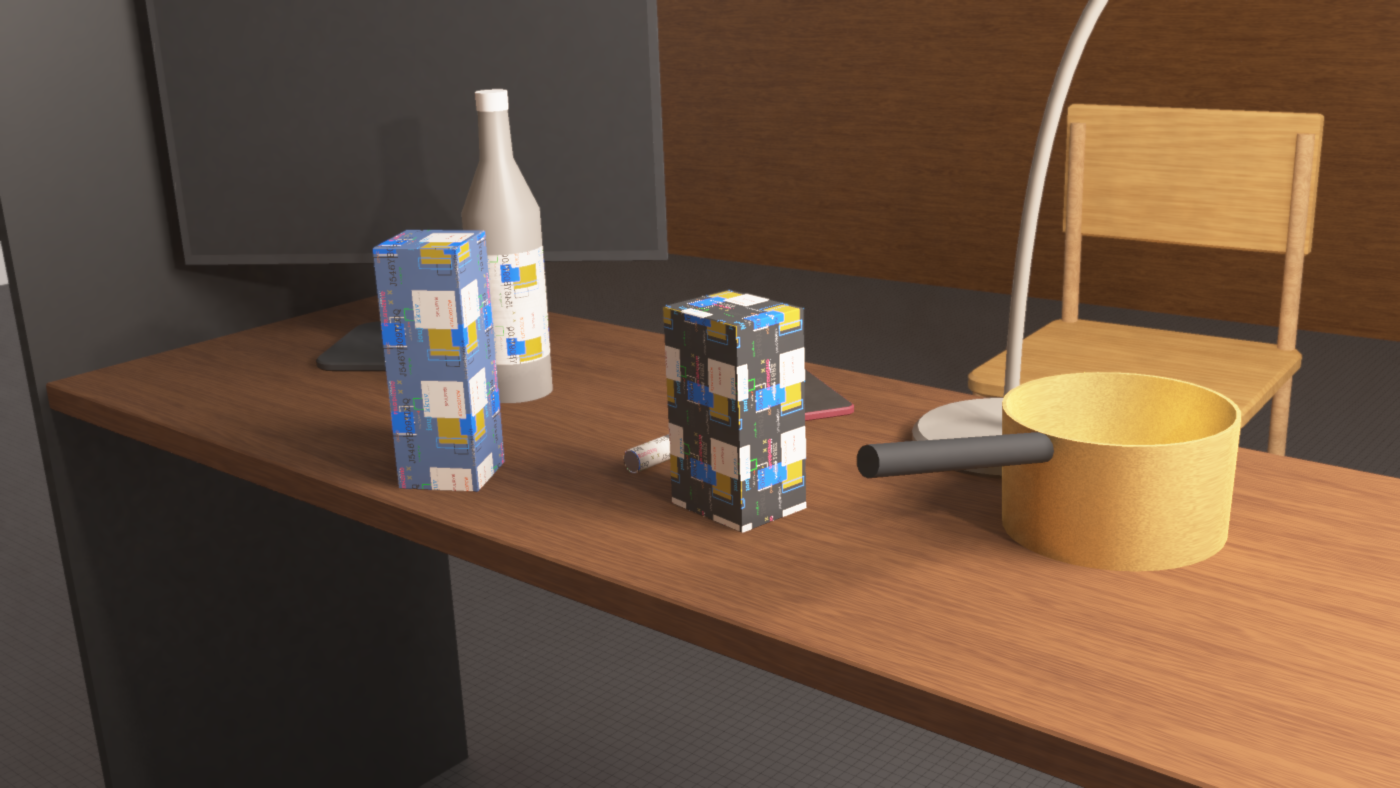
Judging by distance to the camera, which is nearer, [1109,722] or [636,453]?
[1109,722]

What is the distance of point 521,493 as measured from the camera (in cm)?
119.7

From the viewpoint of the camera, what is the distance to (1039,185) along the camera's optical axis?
1.180 metres

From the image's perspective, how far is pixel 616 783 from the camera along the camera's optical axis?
207.5 centimetres

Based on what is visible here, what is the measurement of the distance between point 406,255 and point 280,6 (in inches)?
20.28

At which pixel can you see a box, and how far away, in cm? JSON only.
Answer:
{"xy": [440, 358], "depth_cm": 117.1}

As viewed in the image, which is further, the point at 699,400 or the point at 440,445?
the point at 440,445

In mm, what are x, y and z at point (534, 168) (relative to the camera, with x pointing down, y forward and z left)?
(-242, 1537, 177)

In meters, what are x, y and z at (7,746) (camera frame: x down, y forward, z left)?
(0.549, 2.232, 1.078)

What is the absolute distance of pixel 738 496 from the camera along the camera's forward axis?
109.5cm

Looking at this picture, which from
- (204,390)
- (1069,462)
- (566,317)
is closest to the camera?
(1069,462)

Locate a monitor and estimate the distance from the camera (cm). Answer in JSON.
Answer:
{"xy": [397, 127], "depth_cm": 154.0}

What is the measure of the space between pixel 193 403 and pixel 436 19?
46.9 cm

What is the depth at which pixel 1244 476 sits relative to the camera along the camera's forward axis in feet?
3.852

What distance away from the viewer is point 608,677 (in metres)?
2.369

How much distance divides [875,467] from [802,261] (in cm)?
417.9

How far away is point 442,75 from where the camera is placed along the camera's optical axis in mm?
1516

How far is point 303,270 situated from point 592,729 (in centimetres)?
86.6

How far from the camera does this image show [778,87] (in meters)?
4.914
